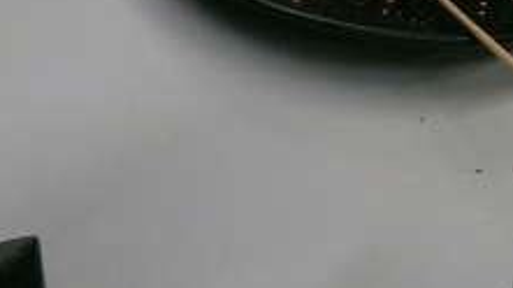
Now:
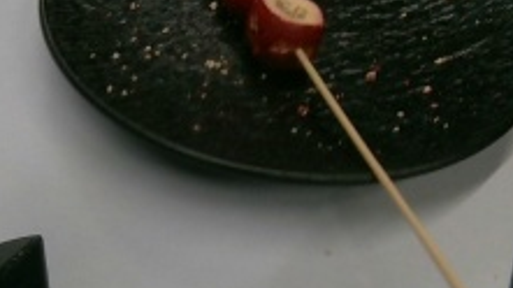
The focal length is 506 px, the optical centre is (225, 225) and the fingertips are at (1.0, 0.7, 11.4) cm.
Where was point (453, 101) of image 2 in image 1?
out of view
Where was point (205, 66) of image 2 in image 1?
out of view
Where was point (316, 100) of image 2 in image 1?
out of view
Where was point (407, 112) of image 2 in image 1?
[489, 2]
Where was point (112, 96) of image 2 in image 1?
out of view
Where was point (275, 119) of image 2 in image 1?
[364, 3]
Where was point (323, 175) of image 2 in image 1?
[419, 34]
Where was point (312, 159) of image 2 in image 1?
[409, 26]
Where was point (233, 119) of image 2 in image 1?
[326, 2]
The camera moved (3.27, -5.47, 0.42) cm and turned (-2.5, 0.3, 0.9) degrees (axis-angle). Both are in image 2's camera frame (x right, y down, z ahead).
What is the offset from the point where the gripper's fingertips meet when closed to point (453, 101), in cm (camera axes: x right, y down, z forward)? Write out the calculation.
In image 1: out of view, so can't triangulate
Depth ≈ 18.9 cm
Right of the camera = (x - centre x) * depth / focal length = (453 - 225) * 18.9 / 506 = 8.5 cm
Down from the camera = (y - centre y) * depth / focal length = (101 - 225) * 18.9 / 506 = -4.6 cm
From the fingertips = (right, down, depth) - fingertips = (8.5, -4.6, 18.9) - (1.0, 0.7, 11.4) = (7.5, -5.3, 7.5) cm
Between the fingers? no
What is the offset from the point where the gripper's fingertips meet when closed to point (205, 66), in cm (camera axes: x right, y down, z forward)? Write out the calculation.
In image 1: out of view, so can't triangulate
Depth ≈ 19.9 cm
Right of the camera = (x - centre x) * depth / focal length = (205 - 225) * 19.9 / 506 = -0.8 cm
Down from the camera = (y - centre y) * depth / focal length = (66 - 225) * 19.9 / 506 = -6.3 cm
From the fingertips = (right, down, depth) - fingertips = (-0.8, -6.3, 19.9) - (1.0, 0.7, 11.4) = (-1.8, -7.0, 8.5) cm
Between the fingers? no
